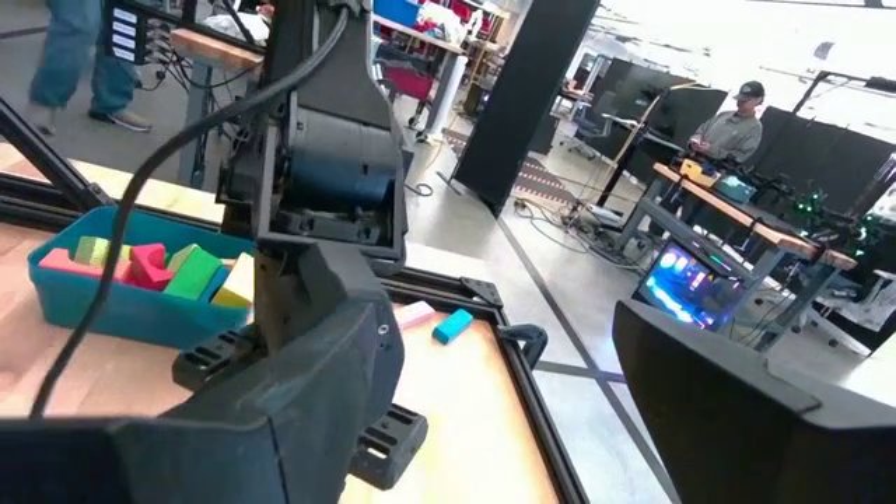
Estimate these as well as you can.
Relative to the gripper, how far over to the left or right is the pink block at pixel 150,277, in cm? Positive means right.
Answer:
-29.0
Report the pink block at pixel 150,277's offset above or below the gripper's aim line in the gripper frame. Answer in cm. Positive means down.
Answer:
12.0
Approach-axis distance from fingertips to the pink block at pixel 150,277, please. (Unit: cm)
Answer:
29.1
